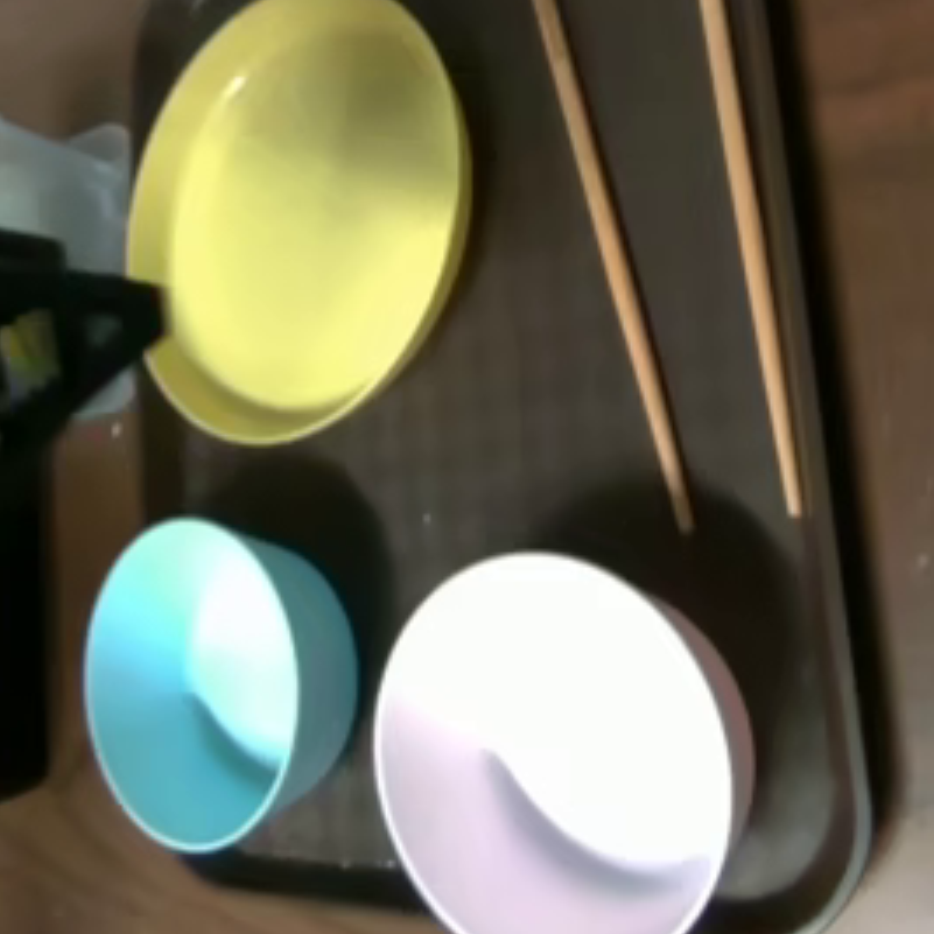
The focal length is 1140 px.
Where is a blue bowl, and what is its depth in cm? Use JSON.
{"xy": [222, 648], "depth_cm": 47.0}
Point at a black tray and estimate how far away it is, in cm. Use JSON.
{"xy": [484, 463], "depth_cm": 40.0}
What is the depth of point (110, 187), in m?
0.538
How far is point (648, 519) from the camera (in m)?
0.360
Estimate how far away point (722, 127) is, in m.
0.355
